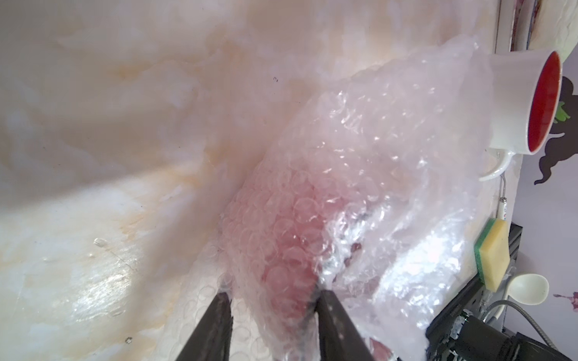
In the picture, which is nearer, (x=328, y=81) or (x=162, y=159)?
(x=162, y=159)

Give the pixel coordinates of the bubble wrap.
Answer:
(358,143)

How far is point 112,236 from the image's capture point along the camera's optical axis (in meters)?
0.124

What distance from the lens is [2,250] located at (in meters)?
0.100

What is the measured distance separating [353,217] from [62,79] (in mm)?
129

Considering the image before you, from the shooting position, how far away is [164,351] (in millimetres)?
156

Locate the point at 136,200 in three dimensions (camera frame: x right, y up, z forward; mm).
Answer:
(-78, -10, 127)

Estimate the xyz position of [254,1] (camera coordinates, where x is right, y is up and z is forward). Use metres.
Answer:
(-0.020, 0.096, 0.142)

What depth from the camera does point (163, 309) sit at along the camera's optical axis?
0.150 meters

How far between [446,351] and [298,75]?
484 mm

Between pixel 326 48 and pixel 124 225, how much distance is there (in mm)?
164

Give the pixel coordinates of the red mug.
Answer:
(289, 229)

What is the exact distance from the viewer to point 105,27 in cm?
10.3

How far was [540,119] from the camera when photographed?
0.868ft

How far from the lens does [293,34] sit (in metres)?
0.162

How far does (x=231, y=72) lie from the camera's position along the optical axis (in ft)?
0.467

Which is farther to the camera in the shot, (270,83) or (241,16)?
(270,83)

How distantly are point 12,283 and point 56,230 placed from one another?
1.00 inches

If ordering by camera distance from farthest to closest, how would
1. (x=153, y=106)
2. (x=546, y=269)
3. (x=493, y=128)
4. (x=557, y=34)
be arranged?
(x=546, y=269), (x=557, y=34), (x=493, y=128), (x=153, y=106)

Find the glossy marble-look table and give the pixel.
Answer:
(57, 143)
